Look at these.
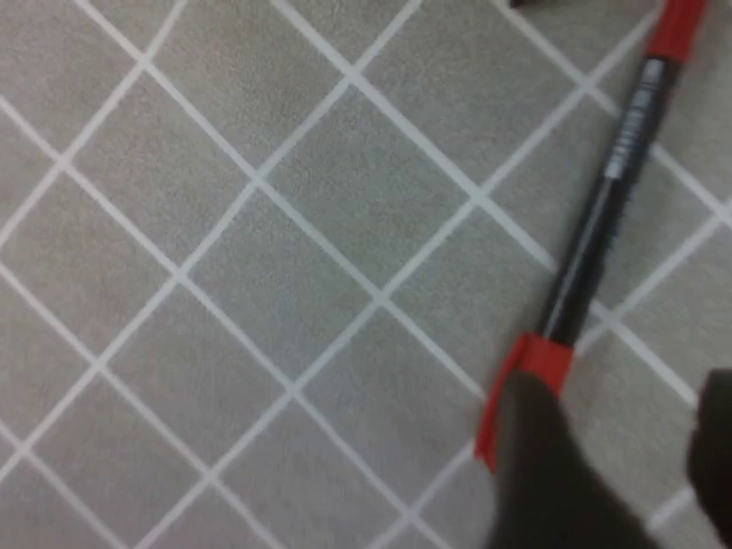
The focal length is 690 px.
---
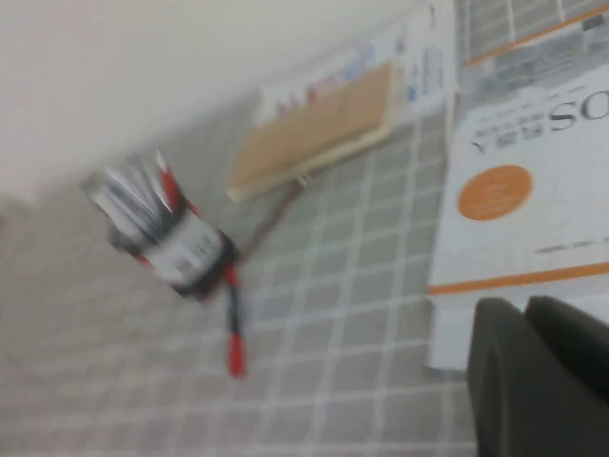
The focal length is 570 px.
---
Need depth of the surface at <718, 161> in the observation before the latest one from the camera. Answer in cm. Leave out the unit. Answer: 17.4
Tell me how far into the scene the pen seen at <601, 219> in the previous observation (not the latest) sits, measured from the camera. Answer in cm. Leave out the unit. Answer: 17.6
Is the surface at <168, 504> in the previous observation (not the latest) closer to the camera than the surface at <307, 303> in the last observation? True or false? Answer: true
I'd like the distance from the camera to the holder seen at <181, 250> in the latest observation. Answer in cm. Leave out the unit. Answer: 55.5
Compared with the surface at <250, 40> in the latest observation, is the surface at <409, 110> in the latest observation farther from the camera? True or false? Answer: false
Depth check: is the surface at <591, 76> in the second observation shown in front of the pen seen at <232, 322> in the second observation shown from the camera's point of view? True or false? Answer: true
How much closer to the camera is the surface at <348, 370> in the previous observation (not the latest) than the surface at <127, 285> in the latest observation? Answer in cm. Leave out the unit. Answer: 48.9
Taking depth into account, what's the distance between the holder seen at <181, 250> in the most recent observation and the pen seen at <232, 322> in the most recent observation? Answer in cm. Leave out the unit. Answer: 9.4
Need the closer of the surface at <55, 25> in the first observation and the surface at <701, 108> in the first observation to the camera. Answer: surface at <701, 108> in the first observation
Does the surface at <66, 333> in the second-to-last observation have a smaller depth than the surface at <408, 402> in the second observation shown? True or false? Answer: true
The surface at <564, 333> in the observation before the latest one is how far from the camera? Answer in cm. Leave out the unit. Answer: 18.1
